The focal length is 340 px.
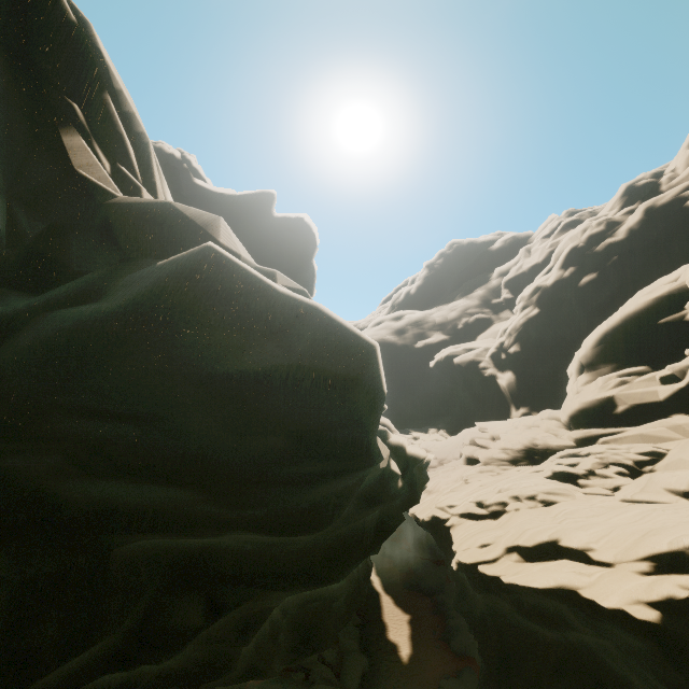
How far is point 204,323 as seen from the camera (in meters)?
1.99

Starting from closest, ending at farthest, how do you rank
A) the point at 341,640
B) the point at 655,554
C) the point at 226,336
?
1. the point at 226,336
2. the point at 655,554
3. the point at 341,640

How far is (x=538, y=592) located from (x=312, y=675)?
637 inches

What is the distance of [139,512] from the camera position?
11.0ft

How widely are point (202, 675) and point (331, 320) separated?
8.84 meters

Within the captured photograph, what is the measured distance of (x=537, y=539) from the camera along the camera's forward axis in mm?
10156

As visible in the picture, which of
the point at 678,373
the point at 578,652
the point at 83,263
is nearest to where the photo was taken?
the point at 83,263

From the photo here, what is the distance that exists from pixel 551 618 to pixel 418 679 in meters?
16.3

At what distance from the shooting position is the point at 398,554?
36.9 meters

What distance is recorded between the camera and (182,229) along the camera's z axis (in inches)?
132

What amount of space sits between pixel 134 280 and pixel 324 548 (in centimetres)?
437

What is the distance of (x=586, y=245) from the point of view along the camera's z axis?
132ft

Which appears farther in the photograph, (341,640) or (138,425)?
(341,640)

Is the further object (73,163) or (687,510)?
(687,510)

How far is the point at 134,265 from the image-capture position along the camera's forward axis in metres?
3.06

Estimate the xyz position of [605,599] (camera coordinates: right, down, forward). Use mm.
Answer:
(5254, 5124, 6934)

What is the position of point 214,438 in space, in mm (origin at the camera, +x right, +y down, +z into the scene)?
(-982, 713, 2607)

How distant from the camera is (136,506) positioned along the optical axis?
131 inches

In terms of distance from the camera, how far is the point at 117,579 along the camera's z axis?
3.71 meters

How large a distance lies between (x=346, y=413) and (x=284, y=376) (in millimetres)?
589

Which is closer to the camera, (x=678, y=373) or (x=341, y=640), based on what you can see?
(x=678, y=373)

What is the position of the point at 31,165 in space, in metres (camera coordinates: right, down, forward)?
(-3.12, -1.79, 3.43)

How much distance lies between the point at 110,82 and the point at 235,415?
4327 mm
